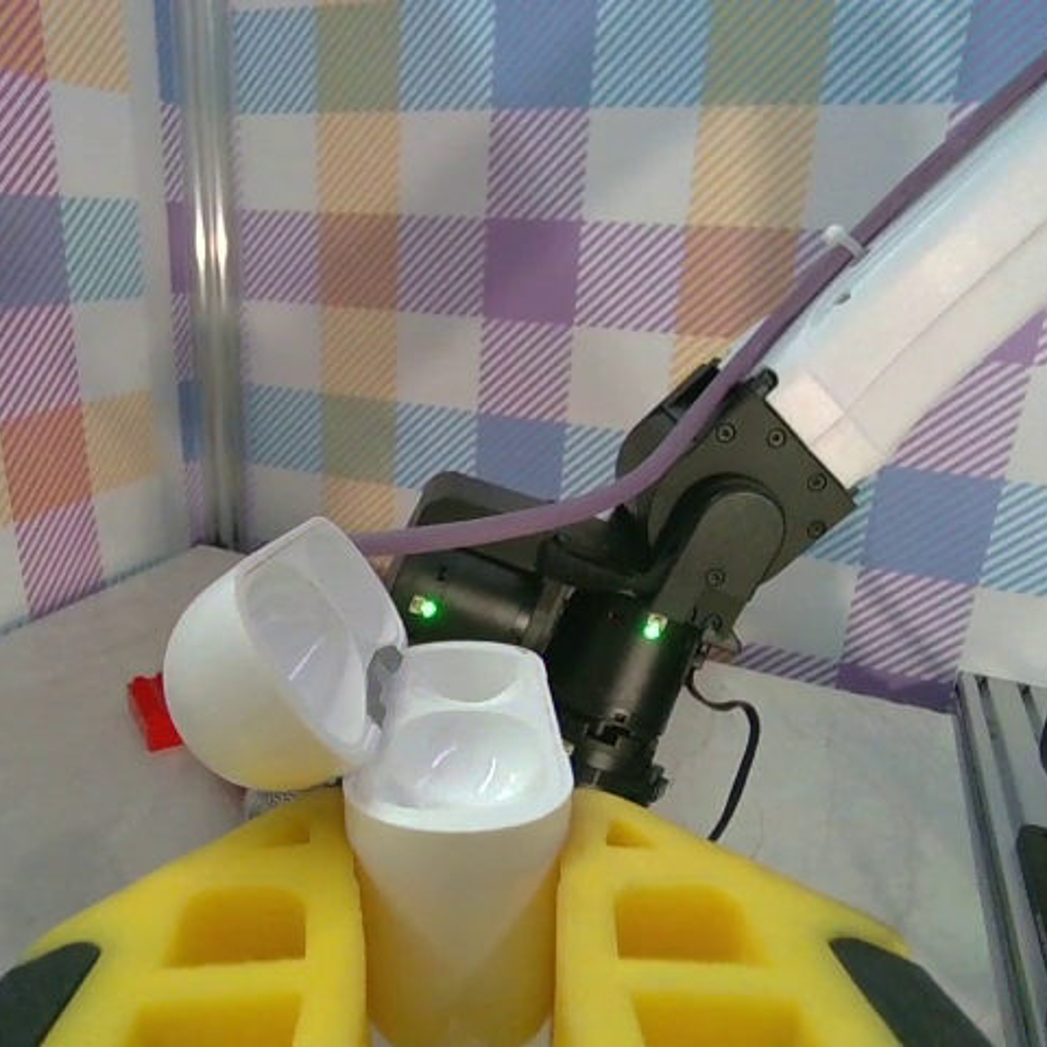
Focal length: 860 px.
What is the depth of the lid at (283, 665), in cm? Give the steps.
Real size ≈ 2.0 cm
Endpoints: (228, 572), (347, 773)
Apparent size = √((347 − 228)² + (773 − 572)²) = 234 px
Depth = focal length × real size / apparent size = 860 × 2.0 / 234 = 7.4 cm
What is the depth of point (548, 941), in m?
0.077
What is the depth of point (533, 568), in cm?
31.2
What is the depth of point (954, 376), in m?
0.289
